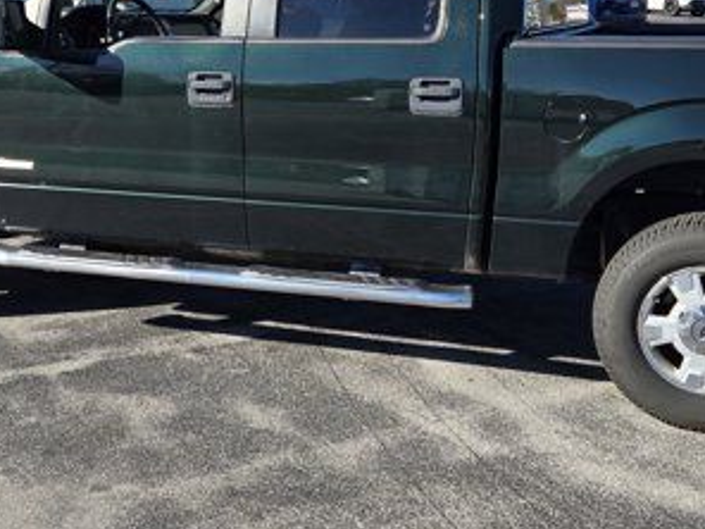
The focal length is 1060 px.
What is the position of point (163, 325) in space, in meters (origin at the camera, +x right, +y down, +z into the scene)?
(-0.93, 0.29, 5.37)

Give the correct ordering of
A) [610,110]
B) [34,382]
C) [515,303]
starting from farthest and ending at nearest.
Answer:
1. [515,303]
2. [34,382]
3. [610,110]

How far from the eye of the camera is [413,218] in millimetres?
4370

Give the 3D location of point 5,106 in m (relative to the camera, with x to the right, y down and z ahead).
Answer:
(-1.59, -0.74, 4.98)

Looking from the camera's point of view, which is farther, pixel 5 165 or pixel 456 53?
pixel 5 165

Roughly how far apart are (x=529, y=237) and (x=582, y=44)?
801mm

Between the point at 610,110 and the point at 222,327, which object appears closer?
the point at 610,110

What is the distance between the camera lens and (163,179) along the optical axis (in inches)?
187

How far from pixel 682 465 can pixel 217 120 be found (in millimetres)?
2354

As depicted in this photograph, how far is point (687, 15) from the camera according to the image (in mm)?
46631

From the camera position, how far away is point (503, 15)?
415 centimetres

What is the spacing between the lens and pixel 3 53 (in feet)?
16.2

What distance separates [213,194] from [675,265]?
6.55ft

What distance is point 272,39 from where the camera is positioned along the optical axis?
446cm

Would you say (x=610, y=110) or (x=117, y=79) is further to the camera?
(x=117, y=79)

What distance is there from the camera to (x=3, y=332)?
5295 mm

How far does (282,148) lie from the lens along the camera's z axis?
4.50 metres

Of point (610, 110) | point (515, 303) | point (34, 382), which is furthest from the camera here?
point (515, 303)

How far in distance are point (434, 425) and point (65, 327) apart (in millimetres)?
2114

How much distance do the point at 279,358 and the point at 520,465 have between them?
1.45 m

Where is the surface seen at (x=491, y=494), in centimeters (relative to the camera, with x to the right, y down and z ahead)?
(48, 78, 363)

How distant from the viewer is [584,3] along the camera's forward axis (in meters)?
5.40

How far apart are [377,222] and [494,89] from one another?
29.8 inches
